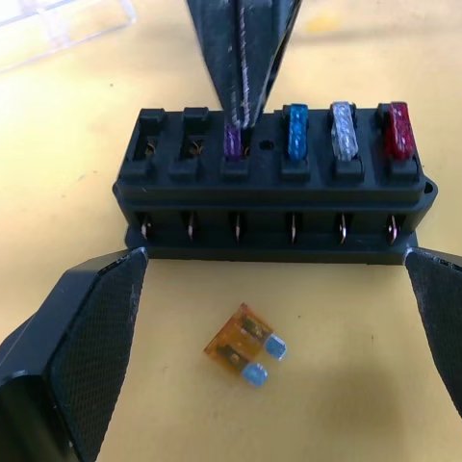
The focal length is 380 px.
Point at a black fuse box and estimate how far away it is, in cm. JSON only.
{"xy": [273, 184], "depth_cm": 10.8}
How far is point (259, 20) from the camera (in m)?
0.096
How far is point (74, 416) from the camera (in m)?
0.062
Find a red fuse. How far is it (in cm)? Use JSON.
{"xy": [398, 130], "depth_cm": 10.7}
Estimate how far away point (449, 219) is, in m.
0.131
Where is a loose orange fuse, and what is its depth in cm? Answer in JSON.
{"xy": [246, 349], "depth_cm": 11.2}
